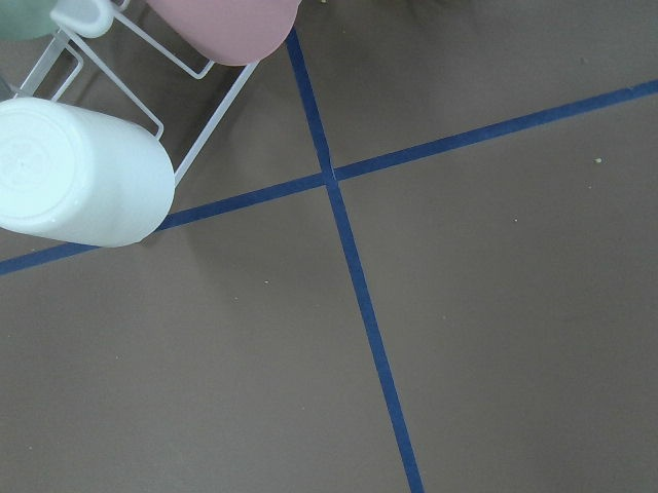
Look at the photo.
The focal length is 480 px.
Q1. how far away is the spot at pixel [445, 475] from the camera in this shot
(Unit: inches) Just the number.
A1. 14.3

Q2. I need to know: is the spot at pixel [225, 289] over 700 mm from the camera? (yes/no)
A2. no

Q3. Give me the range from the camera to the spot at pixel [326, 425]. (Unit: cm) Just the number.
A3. 36.5

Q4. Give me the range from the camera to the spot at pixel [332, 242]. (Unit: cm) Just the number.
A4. 36.3

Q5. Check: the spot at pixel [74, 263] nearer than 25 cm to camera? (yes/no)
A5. no

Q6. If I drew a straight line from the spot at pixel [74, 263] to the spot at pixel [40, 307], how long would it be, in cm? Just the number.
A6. 4.4

